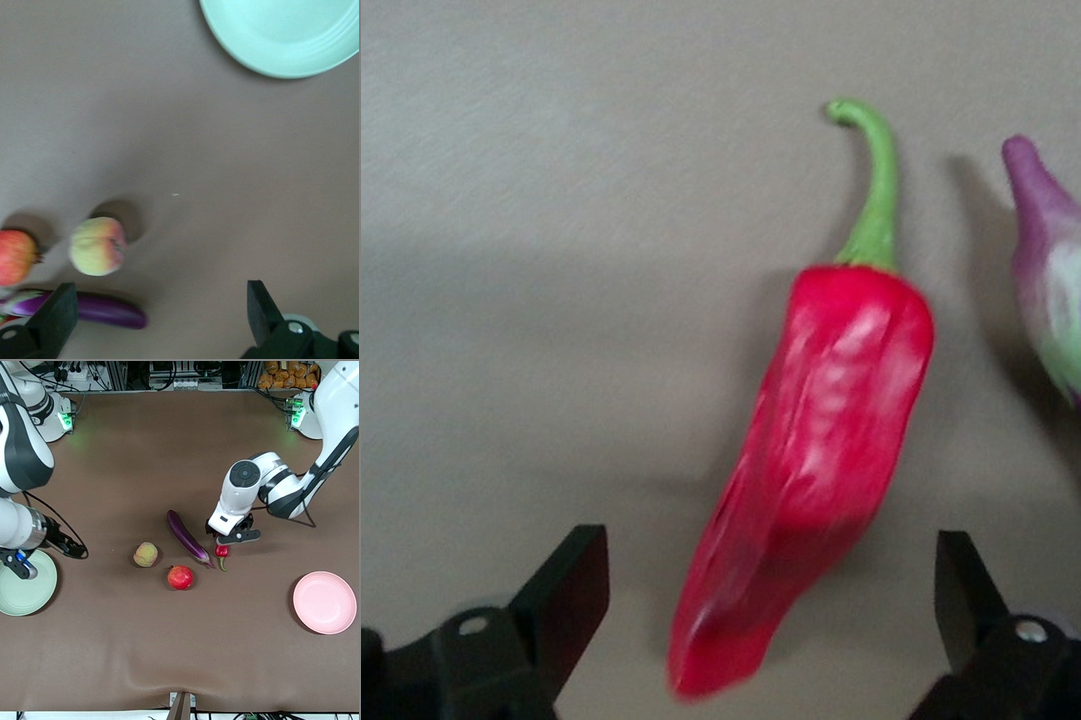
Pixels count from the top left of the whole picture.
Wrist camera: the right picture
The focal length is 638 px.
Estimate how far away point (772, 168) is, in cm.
18.2
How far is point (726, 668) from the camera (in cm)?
17.7
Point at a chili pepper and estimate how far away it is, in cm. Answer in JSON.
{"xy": [817, 441], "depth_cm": 15.6}
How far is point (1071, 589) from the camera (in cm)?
20.0
